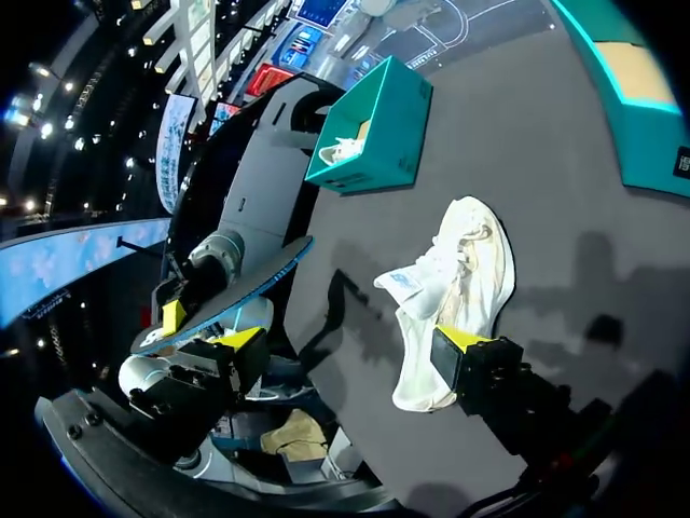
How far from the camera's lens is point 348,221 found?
67.9cm

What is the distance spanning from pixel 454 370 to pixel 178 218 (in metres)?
2.807

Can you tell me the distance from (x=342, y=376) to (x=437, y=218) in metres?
0.432

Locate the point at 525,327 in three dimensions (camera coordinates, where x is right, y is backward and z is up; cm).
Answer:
(21.6, -20.6, -9.7)

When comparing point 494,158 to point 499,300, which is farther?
point 494,158

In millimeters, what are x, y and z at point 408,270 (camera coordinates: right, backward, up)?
(61, -232, -23)

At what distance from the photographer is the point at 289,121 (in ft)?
7.891

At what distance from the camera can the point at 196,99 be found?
4.486 metres

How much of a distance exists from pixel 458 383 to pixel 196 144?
693.4 centimetres

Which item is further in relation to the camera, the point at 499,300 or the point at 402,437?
the point at 402,437

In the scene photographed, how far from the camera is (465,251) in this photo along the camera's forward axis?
242mm

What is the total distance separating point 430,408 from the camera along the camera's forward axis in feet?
0.664

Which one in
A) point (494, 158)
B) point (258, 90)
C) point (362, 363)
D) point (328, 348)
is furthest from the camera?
point (258, 90)

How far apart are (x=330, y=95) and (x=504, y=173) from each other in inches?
120.06

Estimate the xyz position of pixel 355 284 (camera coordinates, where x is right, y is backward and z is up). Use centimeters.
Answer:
(1.4, -57.0, -9.0)

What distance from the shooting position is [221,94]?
4.801 m

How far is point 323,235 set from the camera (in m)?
0.826

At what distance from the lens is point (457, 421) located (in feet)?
0.766

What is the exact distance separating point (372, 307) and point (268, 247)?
2.228 metres

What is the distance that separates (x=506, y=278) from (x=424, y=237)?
0.190 meters

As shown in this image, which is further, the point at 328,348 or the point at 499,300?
the point at 328,348

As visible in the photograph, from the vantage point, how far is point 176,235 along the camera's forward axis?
6.713 ft

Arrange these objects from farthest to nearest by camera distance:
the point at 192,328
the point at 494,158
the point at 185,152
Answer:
the point at 185,152, the point at 494,158, the point at 192,328
